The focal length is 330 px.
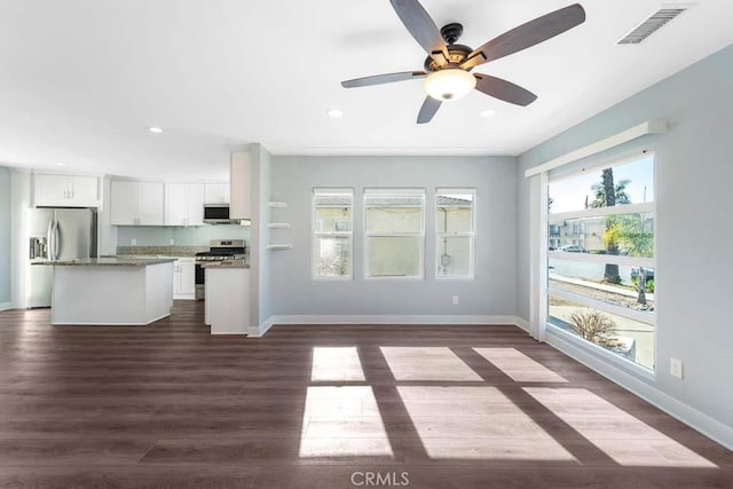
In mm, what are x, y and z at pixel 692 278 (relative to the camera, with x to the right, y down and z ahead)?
(2250, 237, 2266)

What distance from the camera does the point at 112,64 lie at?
233cm

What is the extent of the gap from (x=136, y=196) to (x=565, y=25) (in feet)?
24.5

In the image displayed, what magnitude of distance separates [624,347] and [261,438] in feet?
10.5

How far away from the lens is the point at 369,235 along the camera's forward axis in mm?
4957

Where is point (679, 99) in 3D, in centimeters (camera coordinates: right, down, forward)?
(225, -104, 235)

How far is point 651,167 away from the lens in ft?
8.66

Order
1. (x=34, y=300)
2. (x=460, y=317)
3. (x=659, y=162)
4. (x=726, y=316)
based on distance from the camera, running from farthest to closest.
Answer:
(x=34, y=300)
(x=460, y=317)
(x=659, y=162)
(x=726, y=316)

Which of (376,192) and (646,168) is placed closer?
(646,168)

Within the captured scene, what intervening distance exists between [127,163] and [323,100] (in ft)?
13.8

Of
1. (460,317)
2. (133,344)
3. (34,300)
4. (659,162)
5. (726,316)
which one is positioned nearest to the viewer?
(726,316)

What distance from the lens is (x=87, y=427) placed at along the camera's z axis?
2176 millimetres

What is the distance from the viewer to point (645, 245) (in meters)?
2.70

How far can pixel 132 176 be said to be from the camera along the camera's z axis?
634 cm

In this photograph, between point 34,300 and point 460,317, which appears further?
point 34,300

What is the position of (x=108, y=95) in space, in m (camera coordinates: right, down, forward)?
(-2.22, -1.28, 2.82)

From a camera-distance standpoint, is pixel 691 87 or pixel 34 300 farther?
pixel 34 300

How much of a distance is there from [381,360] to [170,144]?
381cm

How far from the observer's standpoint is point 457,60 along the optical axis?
1900 millimetres

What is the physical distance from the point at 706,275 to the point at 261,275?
168 inches

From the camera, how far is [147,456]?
1.90 m

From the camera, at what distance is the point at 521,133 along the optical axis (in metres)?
3.84

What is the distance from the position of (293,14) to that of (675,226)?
2944 millimetres
